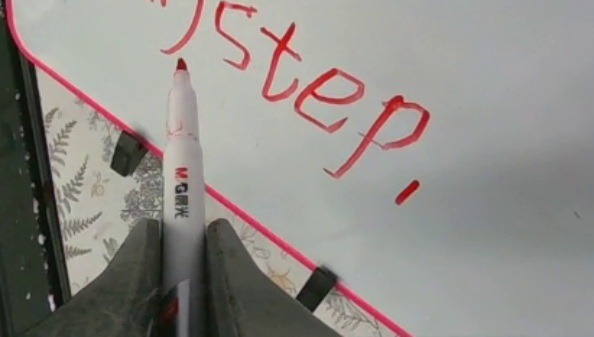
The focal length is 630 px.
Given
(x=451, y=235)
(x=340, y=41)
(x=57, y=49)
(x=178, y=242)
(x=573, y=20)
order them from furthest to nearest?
1. (x=57, y=49)
2. (x=451, y=235)
3. (x=340, y=41)
4. (x=573, y=20)
5. (x=178, y=242)

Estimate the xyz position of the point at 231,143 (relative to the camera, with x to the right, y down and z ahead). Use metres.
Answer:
(-0.037, -0.014, 0.347)

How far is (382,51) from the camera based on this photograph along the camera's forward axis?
26.6cm

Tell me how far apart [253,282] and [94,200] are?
36.0cm

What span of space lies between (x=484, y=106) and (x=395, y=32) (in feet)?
0.15

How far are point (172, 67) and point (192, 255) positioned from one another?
0.23 m

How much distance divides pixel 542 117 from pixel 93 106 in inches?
11.04

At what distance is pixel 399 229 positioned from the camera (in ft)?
1.02

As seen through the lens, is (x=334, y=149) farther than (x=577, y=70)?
Yes

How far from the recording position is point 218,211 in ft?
1.34

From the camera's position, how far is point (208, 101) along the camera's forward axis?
1.116ft

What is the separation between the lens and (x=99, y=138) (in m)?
0.44

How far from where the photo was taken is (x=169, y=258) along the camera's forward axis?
5.03 inches

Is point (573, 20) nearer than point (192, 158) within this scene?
No

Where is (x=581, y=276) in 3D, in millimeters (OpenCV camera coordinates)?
(110, 43, 269)

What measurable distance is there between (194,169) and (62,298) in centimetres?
33.4

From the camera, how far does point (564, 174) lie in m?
0.25

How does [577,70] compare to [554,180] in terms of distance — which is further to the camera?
[554,180]

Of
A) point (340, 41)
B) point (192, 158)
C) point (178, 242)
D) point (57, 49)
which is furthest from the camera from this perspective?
point (57, 49)

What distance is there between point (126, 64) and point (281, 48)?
0.384 ft

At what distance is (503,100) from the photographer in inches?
9.80

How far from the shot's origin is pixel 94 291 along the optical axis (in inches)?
3.74

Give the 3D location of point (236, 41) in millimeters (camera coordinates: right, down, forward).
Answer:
(-31, -63, 308)
